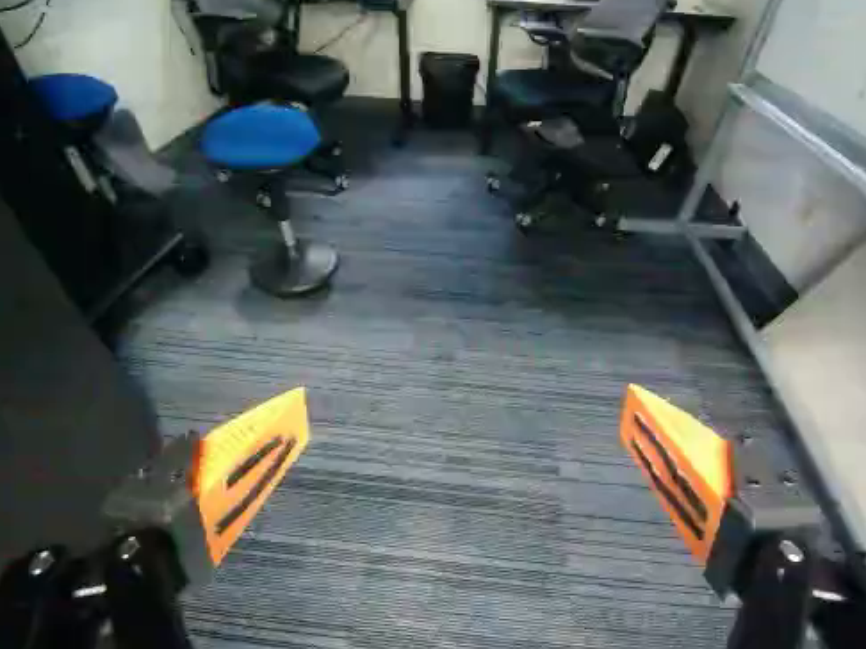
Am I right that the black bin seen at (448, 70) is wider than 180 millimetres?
yes
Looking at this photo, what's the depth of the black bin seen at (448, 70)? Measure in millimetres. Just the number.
2532
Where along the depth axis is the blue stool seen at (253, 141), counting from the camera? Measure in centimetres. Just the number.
116.8
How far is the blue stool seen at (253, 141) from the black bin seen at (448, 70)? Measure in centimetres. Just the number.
173.2
